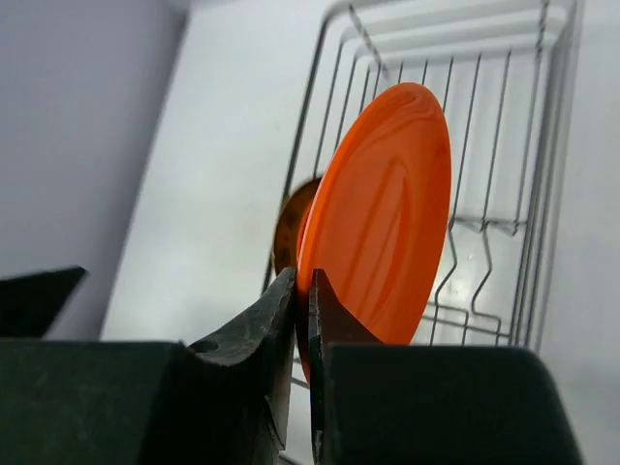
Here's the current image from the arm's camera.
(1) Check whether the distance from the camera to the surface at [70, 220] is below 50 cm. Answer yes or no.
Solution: No
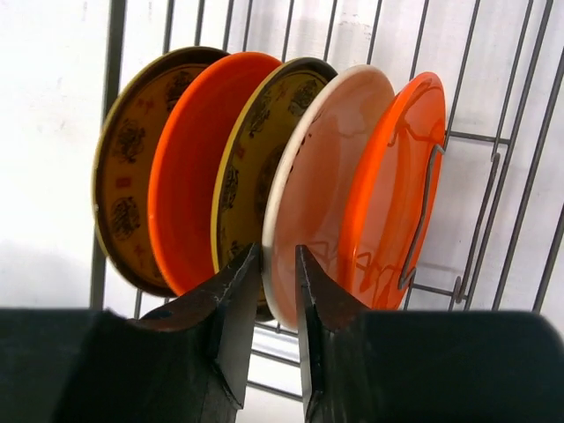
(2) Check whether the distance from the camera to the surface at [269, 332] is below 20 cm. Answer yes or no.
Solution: No
